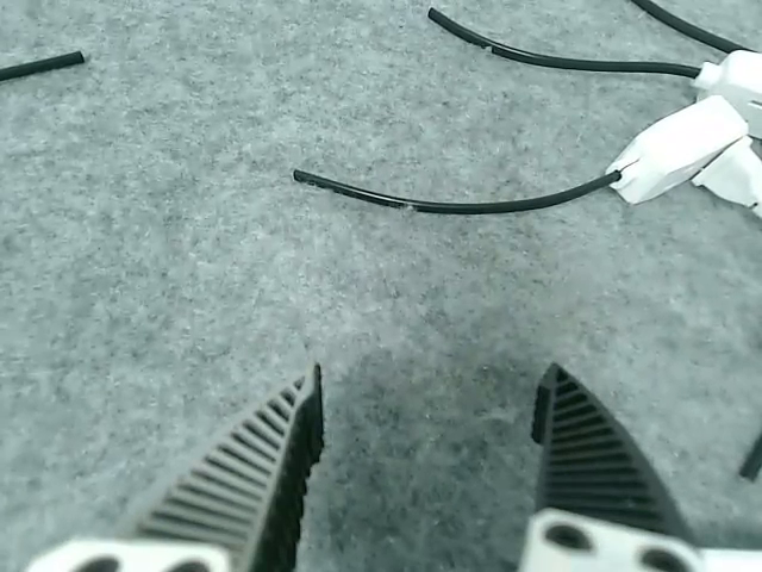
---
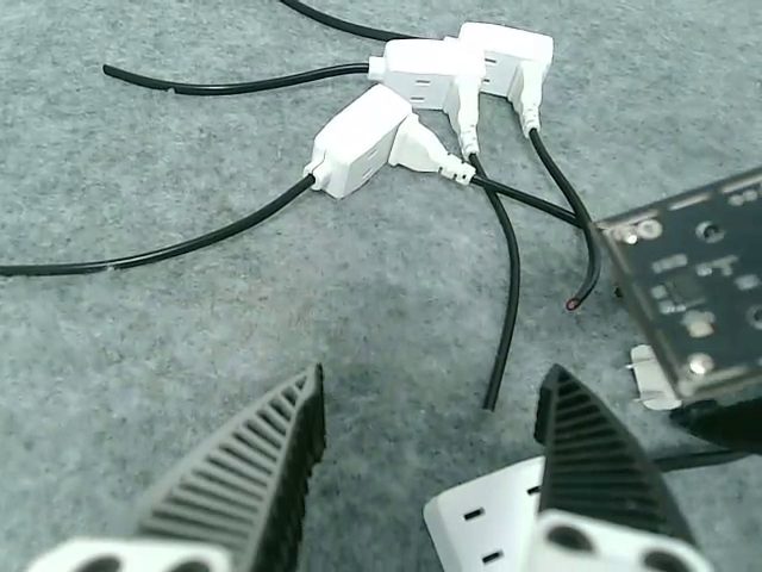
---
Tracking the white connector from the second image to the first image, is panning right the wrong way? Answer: no
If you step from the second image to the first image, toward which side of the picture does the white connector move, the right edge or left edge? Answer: right edge
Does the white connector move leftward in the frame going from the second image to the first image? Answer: no
